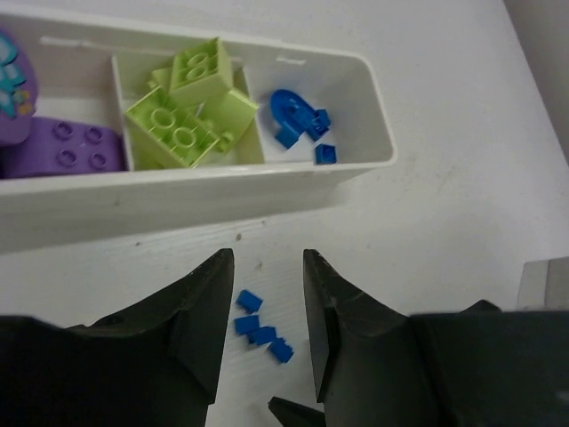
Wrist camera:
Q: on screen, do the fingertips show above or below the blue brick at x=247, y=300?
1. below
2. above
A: 2
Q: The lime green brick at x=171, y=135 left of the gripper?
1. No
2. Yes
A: 2
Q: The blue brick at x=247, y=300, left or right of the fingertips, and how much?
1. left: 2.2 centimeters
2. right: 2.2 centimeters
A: 1
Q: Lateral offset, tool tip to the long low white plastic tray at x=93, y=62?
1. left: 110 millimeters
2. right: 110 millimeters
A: 1
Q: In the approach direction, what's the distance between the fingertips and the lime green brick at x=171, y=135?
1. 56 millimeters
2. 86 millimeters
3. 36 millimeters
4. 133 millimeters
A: 2
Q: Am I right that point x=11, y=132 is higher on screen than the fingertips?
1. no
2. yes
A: 2
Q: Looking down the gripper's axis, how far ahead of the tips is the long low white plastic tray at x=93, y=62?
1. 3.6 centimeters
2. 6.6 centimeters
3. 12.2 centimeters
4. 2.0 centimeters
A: 3
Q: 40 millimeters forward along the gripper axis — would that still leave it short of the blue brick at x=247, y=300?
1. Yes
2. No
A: 2
